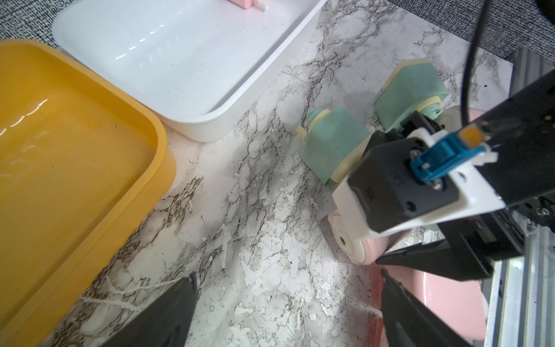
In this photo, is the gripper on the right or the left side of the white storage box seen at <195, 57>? Right.
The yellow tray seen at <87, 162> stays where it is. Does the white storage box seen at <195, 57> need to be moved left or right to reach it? Left.
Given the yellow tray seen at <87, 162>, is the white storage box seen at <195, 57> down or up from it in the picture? Up.
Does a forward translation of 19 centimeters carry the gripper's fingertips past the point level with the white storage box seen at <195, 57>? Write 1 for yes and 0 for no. 0
